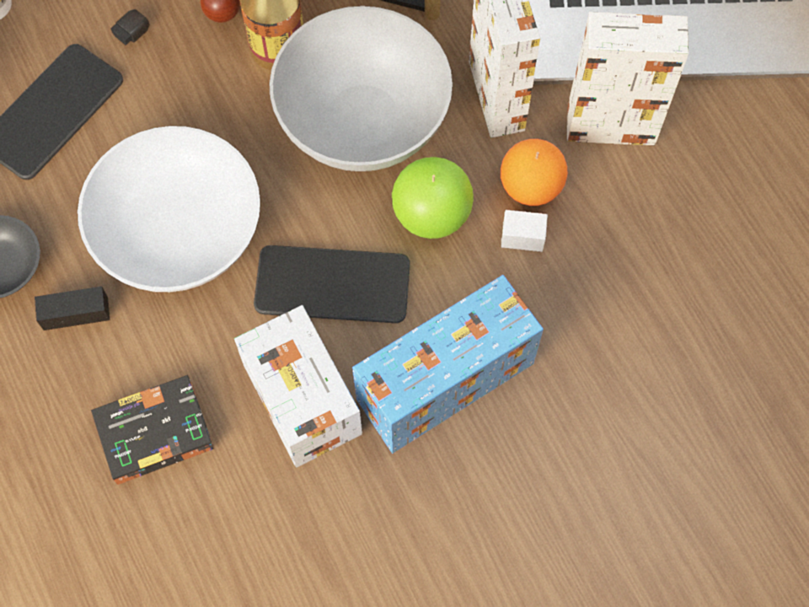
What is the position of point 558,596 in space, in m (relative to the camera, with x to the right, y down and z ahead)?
(0.141, 0.268, 1.204)

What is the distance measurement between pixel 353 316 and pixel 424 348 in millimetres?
132

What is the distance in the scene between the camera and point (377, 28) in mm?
1375

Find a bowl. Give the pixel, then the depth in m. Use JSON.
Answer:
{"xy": [361, 88], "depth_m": 1.395}

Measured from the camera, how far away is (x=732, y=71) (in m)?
1.392

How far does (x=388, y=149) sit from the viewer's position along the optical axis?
53.71 inches

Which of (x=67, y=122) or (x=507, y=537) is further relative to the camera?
(x=67, y=122)

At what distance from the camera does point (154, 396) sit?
49.10 inches

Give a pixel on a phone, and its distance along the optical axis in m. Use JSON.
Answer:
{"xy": [333, 283], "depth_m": 1.308}

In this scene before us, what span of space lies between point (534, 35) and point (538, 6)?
0.221m

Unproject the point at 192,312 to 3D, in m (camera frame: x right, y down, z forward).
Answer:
(-0.210, 0.009, 1.306)

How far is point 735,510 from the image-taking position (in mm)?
1233

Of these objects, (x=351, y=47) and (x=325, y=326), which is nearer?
(x=325, y=326)

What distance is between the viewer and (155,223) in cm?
133.7

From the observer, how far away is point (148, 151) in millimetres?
1343

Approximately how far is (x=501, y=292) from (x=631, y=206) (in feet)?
0.725

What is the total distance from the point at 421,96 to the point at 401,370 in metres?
0.340

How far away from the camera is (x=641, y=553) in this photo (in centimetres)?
121.9

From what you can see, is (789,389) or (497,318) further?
(789,389)
